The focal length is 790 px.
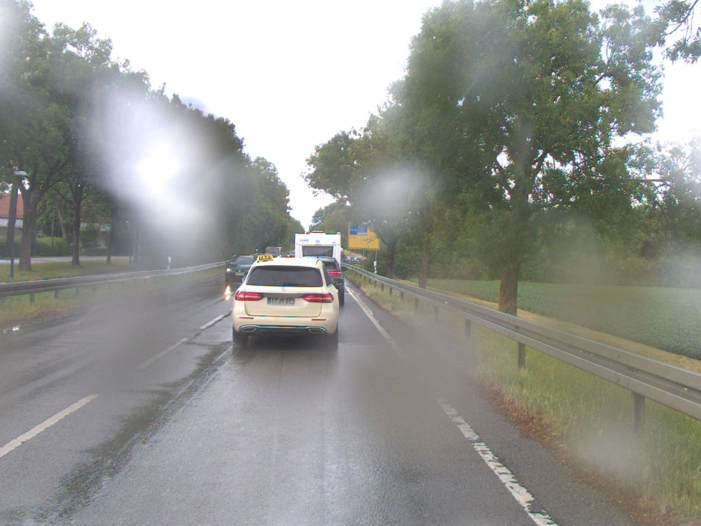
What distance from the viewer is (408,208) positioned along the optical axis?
41.4 metres

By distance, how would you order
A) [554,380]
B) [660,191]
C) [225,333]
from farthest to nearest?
[660,191]
[225,333]
[554,380]

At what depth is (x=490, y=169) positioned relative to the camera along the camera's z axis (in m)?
24.0

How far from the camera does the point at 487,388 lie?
908 cm

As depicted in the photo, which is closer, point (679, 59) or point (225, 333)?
point (679, 59)

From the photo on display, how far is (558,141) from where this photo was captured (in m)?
20.1

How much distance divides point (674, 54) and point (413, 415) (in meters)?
5.43

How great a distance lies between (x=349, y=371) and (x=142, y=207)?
138ft

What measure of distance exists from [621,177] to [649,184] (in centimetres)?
110

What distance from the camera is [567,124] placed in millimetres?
19137

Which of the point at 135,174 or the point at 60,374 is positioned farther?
the point at 135,174

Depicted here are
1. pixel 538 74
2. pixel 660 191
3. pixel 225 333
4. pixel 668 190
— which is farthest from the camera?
pixel 660 191

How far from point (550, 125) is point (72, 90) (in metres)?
28.7

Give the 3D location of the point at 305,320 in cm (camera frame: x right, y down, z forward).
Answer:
(-72, 88, 1264)

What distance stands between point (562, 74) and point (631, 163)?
341cm

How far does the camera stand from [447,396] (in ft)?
29.2

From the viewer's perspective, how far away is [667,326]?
104ft

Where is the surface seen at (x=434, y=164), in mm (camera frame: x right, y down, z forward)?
(2383, -2666, 22386)

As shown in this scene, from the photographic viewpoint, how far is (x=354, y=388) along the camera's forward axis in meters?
9.18

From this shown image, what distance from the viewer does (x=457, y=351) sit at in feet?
39.3

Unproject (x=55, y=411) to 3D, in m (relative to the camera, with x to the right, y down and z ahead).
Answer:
(-2.85, 1.37, 7.61)

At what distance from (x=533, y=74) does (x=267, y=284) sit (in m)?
10.1
